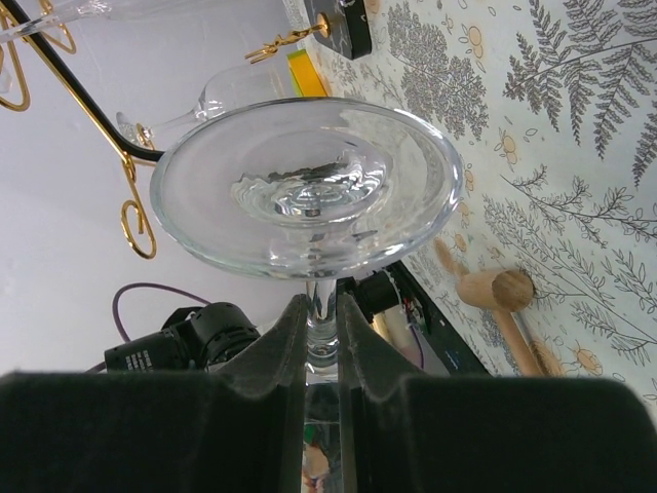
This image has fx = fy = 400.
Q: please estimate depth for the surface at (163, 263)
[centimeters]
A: roughly 84.6 centimeters
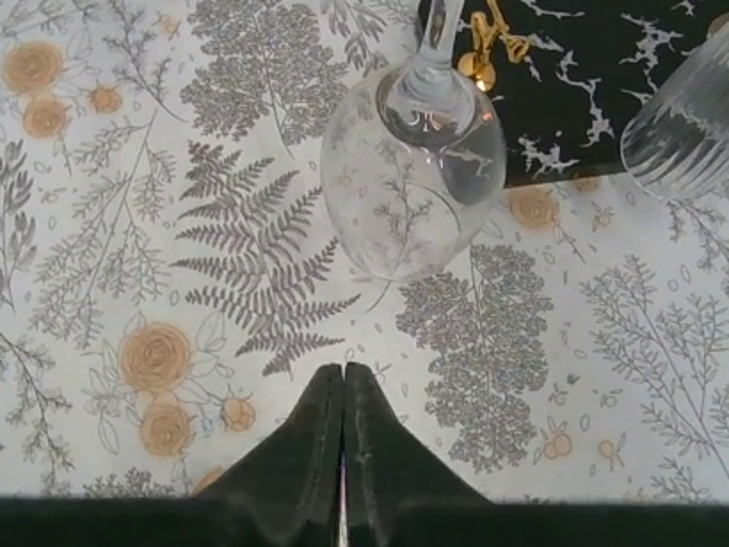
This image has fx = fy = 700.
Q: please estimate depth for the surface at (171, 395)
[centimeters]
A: roughly 37.9 centimeters
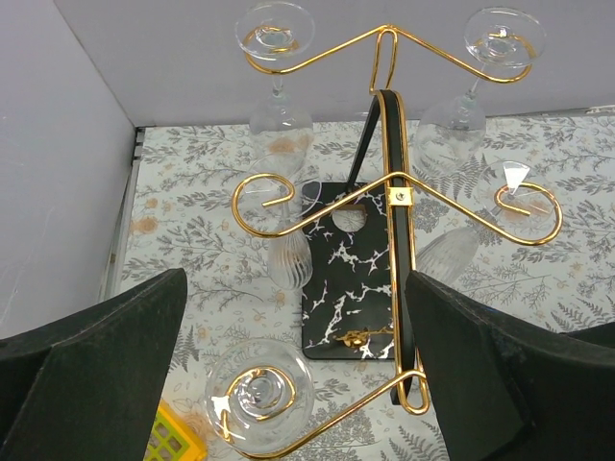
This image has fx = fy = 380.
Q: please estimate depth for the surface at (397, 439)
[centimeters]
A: roughly 46.2 centimeters
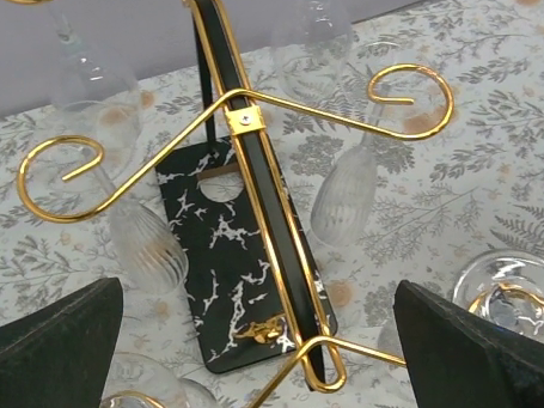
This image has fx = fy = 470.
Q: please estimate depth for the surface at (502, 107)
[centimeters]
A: roughly 61.8 centimeters
